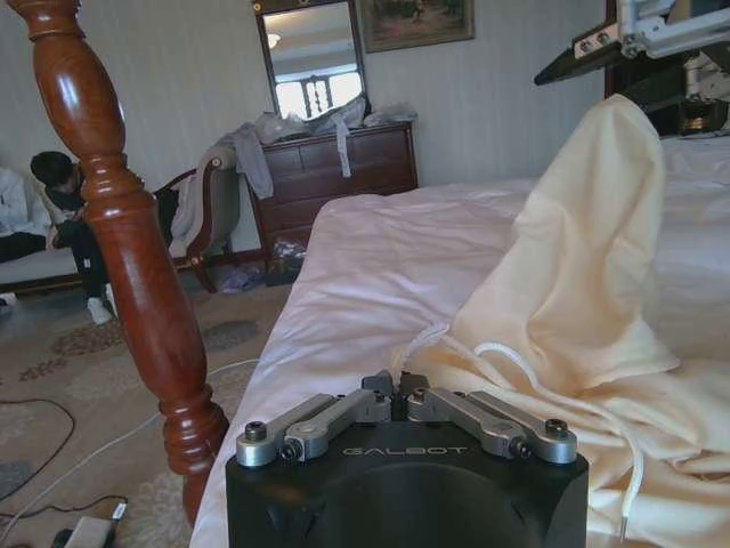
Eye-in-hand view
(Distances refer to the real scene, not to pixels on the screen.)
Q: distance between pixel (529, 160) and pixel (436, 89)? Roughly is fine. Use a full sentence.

Pixel (529, 160) and pixel (436, 89) sit about 0.9 m from each other.

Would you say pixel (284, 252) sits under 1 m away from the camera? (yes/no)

no

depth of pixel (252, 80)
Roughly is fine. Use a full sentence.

The scene depth at pixel (252, 80) is 3.3 m.

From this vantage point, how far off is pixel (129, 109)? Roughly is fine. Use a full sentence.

Pixel (129, 109) lies at roughly 3.3 m from the camera.

